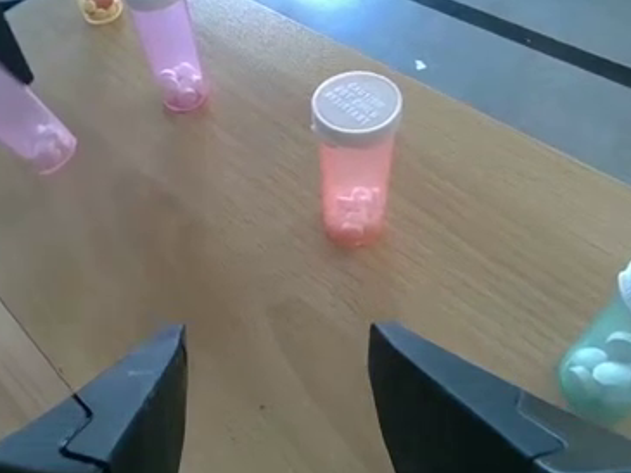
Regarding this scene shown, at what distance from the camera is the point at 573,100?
1.60m

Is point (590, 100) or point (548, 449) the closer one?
point (548, 449)

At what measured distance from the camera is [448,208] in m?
0.22

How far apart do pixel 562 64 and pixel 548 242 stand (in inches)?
65.48

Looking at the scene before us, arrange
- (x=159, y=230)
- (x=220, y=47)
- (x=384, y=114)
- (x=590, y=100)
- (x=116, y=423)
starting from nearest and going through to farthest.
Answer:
(x=116, y=423) < (x=384, y=114) < (x=159, y=230) < (x=220, y=47) < (x=590, y=100)

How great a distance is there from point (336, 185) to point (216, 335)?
0.07 m

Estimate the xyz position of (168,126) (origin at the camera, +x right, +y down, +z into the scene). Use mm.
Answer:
(-69, -51, 255)

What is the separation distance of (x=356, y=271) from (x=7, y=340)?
10.88 inches

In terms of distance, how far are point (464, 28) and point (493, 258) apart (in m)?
1.76

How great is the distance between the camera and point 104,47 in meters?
0.29

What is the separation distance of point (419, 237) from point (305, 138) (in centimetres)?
6.7

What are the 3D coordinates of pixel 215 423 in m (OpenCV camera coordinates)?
(-0.033, 0.061, 0.179)

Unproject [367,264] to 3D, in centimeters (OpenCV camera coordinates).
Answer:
(1.8, 1.0, 20.9)

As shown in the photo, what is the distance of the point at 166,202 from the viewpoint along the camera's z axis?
0.753 feet

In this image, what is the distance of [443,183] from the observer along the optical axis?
229 millimetres

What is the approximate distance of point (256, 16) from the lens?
296 mm

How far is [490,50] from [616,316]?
5.685 feet

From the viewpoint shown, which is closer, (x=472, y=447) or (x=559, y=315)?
(x=472, y=447)

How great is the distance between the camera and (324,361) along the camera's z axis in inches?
7.45

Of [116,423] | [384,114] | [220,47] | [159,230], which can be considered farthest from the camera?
[220,47]

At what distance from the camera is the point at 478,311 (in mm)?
198

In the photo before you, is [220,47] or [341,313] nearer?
[341,313]

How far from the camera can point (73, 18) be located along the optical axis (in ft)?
1.01
